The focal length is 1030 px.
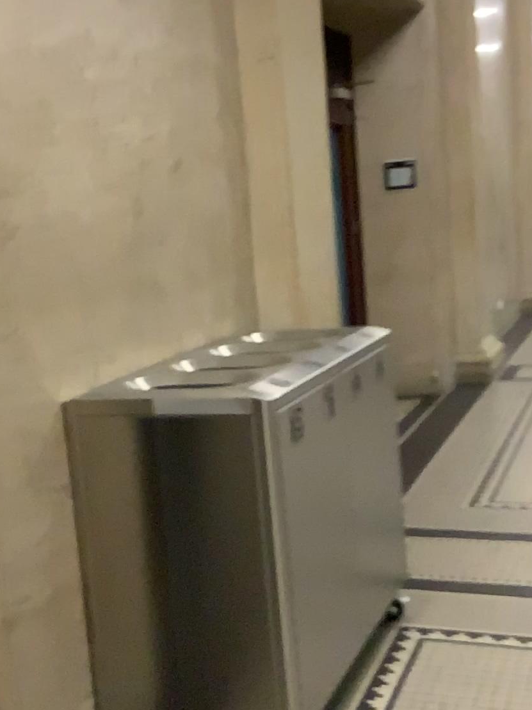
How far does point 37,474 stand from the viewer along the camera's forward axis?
2526 mm

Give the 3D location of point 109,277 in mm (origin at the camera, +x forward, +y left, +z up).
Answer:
(2914, 444, 220)

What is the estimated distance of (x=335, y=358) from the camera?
2908 millimetres

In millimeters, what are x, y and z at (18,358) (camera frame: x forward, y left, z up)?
(2483, 601, -10)

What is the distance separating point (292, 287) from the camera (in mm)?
4058

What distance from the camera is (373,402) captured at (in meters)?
3.20

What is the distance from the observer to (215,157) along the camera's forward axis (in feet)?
12.0

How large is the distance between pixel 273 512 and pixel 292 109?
1996 millimetres

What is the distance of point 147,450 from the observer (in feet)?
8.51

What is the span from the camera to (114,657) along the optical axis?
2784 mm

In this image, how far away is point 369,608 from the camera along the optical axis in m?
3.23

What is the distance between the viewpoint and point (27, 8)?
255 cm

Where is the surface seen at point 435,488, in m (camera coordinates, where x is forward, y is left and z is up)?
(4.98, -0.82, -0.64)

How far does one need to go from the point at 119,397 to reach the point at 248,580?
57 centimetres
